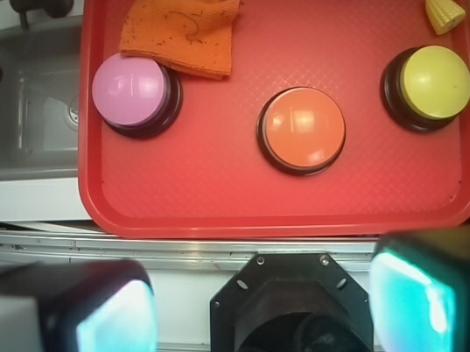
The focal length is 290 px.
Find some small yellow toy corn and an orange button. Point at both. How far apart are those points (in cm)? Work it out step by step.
Small yellow toy corn: at (445, 12), depth: about 27.3 cm
Orange button: at (301, 130), depth: about 26.8 cm
Gap in the image plane: about 19.2 cm
Depth gap = 27.3 - 26.8 = 0.5 cm
Straight-line distance = sqrt(gap in the image plane^2 + depth gap^2) = sqrt(19.2^2 + 0.5^2) = 19.2 cm
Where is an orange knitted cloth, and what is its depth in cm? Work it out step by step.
Position in the image: (182, 27)
Opposite edges: (125, 19), (231, 34)
Size in the image = sqrt((231 - 125)^2 + (34 - 19)^2) = 107 px
Actual size: about 10.2 cm
Depth = focal length * actual size / size in the image = 290 * 10.2 / 107 = 27.6 cm
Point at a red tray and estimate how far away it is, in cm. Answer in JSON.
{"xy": [263, 206], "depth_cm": 29.3}
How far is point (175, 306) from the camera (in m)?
0.29
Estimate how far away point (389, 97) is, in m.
0.28
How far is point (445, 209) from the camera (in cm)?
29.1
